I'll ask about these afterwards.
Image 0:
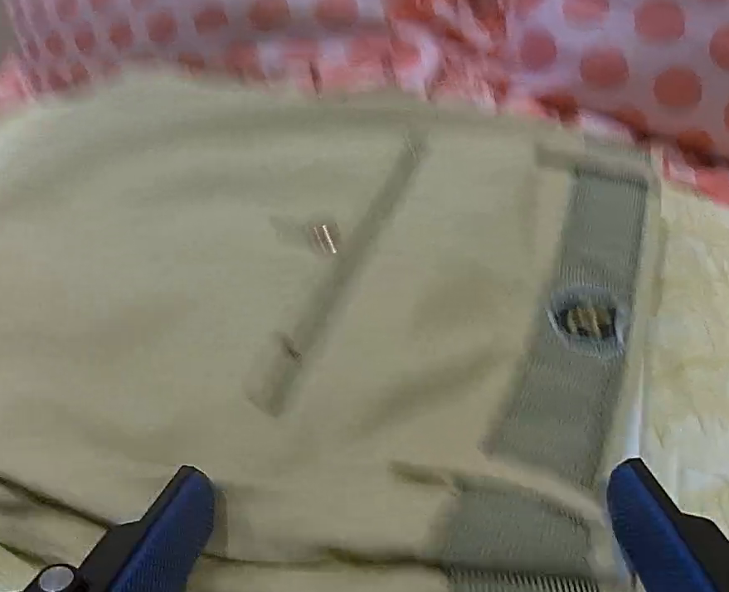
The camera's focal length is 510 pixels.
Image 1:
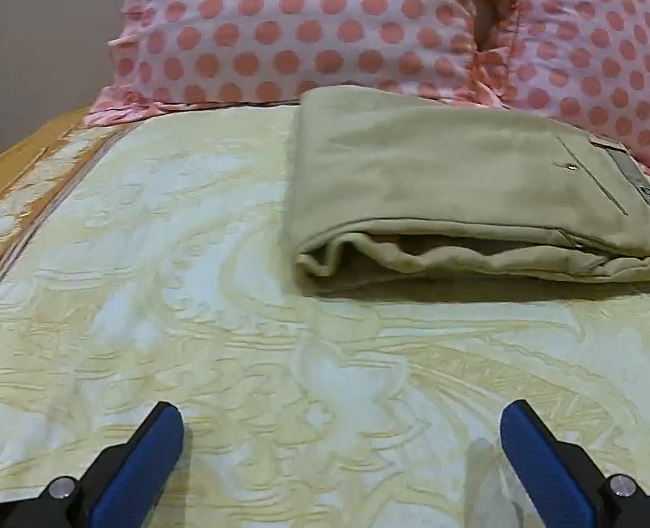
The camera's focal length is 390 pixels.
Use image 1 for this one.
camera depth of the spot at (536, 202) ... 0.190 metres.
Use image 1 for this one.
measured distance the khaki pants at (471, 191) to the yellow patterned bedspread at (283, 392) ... 0.137 metres.
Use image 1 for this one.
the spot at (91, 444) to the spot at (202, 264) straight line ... 0.096 metres.
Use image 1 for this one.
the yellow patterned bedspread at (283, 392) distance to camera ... 0.123 metres.
